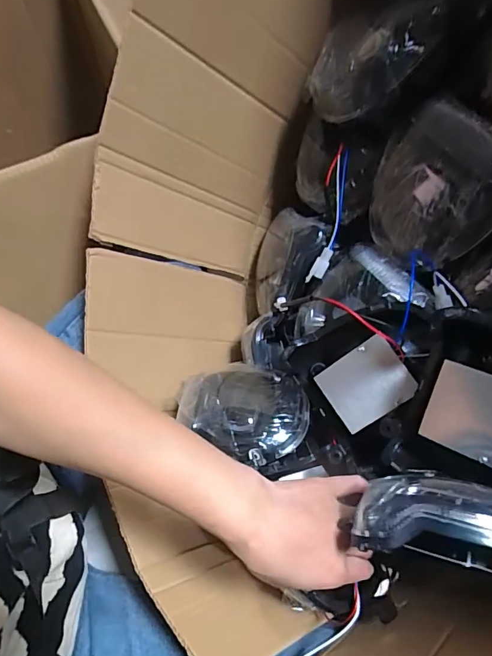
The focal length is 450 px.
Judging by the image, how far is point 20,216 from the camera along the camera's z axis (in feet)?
1.940

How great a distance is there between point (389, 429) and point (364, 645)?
6.46 inches

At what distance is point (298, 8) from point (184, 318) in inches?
11.98

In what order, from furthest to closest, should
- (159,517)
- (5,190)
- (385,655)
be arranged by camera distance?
1. (5,190)
2. (159,517)
3. (385,655)

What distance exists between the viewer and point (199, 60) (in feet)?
1.499

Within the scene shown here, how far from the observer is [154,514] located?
382 mm

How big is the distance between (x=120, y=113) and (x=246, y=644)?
0.458 meters

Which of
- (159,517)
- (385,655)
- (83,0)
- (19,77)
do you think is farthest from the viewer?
(19,77)

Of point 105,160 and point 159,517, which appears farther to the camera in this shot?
point 105,160

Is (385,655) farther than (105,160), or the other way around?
(105,160)

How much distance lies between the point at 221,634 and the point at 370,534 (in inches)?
5.99

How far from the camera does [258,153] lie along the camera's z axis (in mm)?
558

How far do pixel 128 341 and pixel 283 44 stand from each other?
1.061 feet

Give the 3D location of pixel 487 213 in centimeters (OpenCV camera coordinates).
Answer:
(19.9, -9.0, 39.7)

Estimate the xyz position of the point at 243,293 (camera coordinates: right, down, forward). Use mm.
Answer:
(-4, -39, 590)

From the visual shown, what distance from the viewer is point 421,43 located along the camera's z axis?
0.410m

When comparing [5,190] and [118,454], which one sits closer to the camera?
[118,454]

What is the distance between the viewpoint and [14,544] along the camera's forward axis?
29.5 centimetres

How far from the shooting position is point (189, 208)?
1.686 ft

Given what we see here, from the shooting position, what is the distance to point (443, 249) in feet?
1.389

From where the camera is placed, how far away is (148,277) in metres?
0.478

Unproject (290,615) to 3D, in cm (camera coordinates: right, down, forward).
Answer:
(3.7, 24.0, 33.7)

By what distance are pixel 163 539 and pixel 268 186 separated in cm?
42.9
